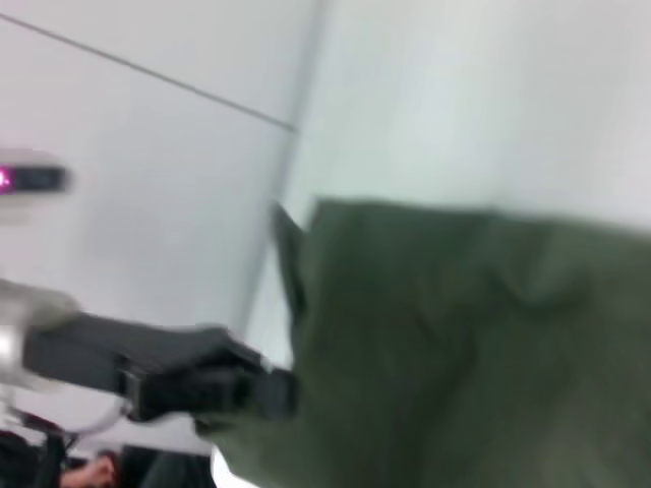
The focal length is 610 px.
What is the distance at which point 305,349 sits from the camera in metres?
0.321

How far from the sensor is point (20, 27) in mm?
609

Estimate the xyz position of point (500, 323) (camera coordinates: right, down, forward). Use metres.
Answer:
(0.087, 0.040, 0.319)

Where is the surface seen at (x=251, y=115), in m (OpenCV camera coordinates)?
(-0.093, -0.153, 0.721)

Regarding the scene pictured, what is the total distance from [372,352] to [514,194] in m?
0.126

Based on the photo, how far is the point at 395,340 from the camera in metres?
0.341

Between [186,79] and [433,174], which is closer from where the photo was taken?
[433,174]

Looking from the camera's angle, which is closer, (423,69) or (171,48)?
(423,69)

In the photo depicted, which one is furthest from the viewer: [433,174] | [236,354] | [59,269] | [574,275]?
[59,269]

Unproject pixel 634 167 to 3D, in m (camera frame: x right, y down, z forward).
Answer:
(0.142, -0.037, 0.292)

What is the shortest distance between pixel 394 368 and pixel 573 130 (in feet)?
0.528

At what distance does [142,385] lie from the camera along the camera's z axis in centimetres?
29.6

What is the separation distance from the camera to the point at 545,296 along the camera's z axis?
0.294 meters

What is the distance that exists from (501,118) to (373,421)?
7.99 inches

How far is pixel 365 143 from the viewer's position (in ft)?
1.842

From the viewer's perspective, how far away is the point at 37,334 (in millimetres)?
330

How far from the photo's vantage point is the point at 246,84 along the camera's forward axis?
0.712 meters

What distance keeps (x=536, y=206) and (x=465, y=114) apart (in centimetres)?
11.1

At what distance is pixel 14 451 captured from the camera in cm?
136.0

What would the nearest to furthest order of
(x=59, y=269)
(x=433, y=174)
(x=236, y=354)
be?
(x=236, y=354)
(x=433, y=174)
(x=59, y=269)

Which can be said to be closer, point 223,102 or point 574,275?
point 574,275

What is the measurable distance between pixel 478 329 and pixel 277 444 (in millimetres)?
122

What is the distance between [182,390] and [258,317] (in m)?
0.400
